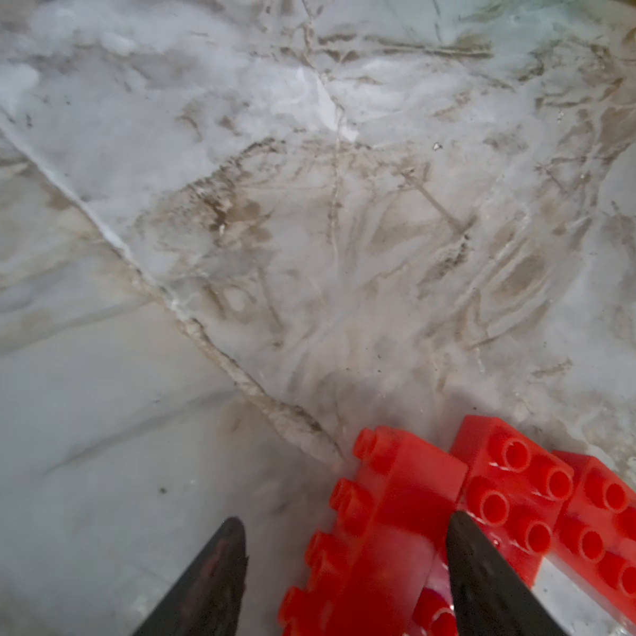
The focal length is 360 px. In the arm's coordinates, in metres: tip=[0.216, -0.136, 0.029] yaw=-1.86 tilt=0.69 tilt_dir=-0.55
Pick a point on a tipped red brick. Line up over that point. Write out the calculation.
Tipped red brick: at (389, 511)
Where the gripper would land: (346, 532)
Offset right in the image ≈ 0.010 m
Offset up in the image ≈ 0.006 m
Image right, in the arm's axes = (cos(yaw), sin(yaw)) = (cos(-1.86), sin(-1.86)) = (-0.285, -0.958)
Image up, in the arm's axes = (-sin(yaw), cos(yaw)) = (0.958, -0.285)
Move = offset right · image right + offset up · image up = 0.010 · (-0.285, -0.958) + 0.006 · (0.958, -0.285) = (0.003, -0.011) m
Goal = tip + move = (0.216, -0.136) + (0.003, -0.011) = (0.219, -0.147) m
Length of the move = √(0.003² + (-0.011)²) = 0.011 m
Lined up to begin with (within 0.02 m)? 0.011 < 0.02, so yes
